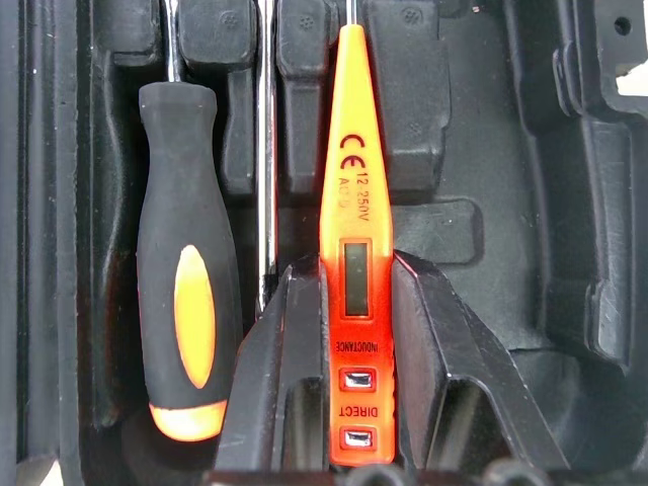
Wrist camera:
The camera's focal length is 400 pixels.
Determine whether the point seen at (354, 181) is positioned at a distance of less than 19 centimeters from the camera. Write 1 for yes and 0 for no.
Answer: 1
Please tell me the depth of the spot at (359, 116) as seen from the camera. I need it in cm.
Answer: It's 9 centimeters away.
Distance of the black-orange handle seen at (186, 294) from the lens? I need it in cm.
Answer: Around 9 centimeters.
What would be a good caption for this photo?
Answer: A gripper closes in on an orange voltage tester in a black tool case.
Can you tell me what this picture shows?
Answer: Looking down into a black moulded plastic case, you can see an orange voltage tester with a small display between two dark gripper fingers, next to a metal shaft and a tool with a black and orange handle.
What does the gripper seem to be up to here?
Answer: It seems to be picking up the orange tester from the case, or putting it back.
